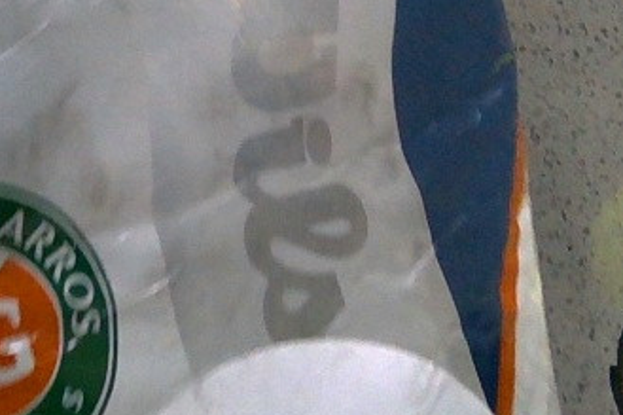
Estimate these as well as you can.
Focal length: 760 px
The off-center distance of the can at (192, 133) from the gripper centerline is 1.1 centimetres left.
